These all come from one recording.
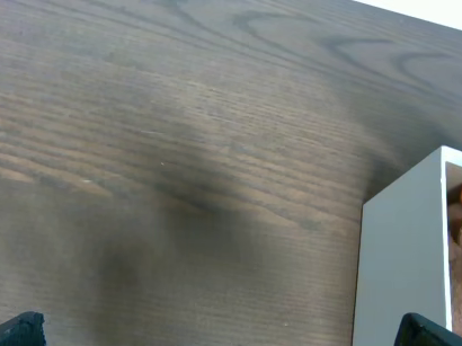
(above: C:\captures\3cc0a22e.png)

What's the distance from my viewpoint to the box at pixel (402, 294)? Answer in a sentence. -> The distance from the camera to the box at pixel (402, 294) comes out to 9.5 inches.
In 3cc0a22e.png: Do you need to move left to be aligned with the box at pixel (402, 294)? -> No.
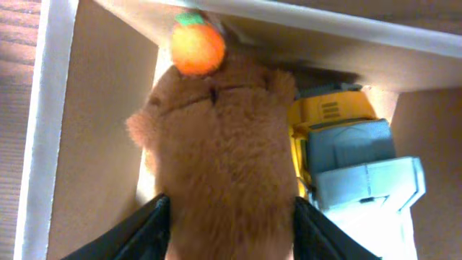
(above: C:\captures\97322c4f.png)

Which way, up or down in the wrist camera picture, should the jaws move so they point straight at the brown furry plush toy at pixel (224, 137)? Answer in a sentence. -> In this camera frame, the fingers aim at the brown furry plush toy at pixel (224, 137) once they move up.
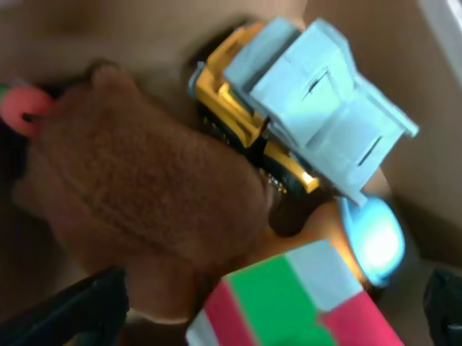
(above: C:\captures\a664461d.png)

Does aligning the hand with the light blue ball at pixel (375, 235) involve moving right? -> Yes.
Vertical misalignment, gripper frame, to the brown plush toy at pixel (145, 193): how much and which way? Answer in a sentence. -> To bring the jaws onto the brown plush toy at pixel (145, 193) vertically in the wrist view, the gripper should travel 0.7 inches up.
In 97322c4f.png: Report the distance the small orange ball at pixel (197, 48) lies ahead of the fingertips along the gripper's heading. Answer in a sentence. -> Along where the gripper points, the separation between its tips and the small orange ball at pixel (197, 48) is 0.7 inches.
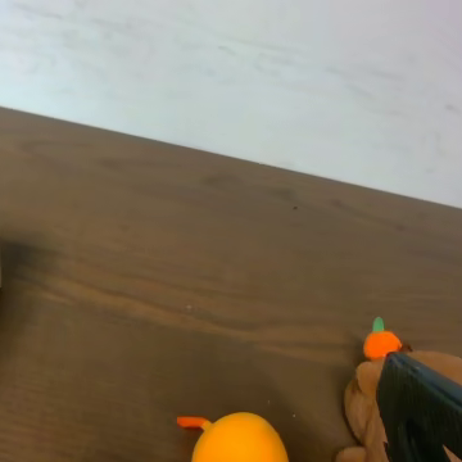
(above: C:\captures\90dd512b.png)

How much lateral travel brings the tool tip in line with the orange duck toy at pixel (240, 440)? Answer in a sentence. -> Measured left/right from the fingertips, the orange duck toy at pixel (240, 440) sits 1.3 inches right.
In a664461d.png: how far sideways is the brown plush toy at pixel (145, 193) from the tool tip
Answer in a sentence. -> The horizontal offset in the image from the tool tip to the brown plush toy at pixel (145, 193) is 1.7 inches left.
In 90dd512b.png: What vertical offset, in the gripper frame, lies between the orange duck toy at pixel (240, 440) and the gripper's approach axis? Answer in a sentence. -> The up/down move of the end effector in its own frame that lines it up with the orange duck toy at pixel (240, 440) is 4.3 inches down.
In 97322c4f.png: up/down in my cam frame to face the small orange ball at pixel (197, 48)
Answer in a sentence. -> In the camera picture, the vertical way to aim at the small orange ball at pixel (197, 48) is up.
